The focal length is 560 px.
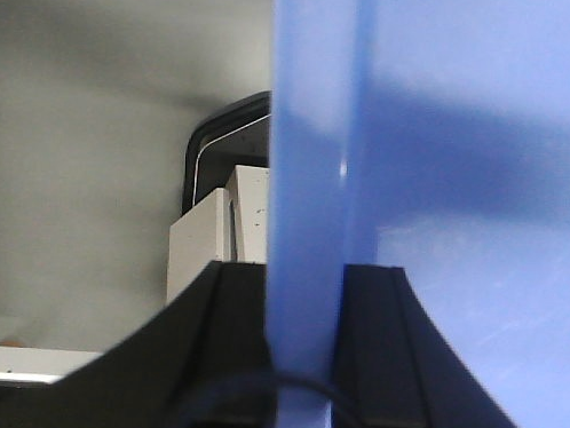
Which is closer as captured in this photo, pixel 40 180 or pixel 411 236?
pixel 411 236

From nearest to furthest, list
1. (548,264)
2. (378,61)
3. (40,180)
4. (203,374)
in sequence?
1. (203,374)
2. (378,61)
3. (548,264)
4. (40,180)

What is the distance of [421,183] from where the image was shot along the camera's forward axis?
0.482 feet

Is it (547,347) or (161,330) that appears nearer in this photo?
(161,330)

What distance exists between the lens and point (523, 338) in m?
0.165

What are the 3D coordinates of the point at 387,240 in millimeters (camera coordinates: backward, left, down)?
(-151, -27, 7)

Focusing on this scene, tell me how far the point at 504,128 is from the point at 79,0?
941mm

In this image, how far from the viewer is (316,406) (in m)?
0.101

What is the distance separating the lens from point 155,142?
3.345 ft

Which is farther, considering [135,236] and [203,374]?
[135,236]

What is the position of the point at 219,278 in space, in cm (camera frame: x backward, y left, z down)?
(-10.5, 1.2, 1.2)

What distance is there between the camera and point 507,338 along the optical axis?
0.541ft

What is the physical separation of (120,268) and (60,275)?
0.112 m

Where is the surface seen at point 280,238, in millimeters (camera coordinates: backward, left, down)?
(-97, 1, 4)

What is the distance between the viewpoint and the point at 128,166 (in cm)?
101.1

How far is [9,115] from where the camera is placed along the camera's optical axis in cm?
97.9

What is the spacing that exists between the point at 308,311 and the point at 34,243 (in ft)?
3.510

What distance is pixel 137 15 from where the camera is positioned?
94.0 cm

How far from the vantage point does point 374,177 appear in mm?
145

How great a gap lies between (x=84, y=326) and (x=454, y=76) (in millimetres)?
1109

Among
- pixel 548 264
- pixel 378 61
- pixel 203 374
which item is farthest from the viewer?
pixel 548 264

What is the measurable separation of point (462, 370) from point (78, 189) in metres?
1.032

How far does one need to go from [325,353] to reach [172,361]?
0.093 ft
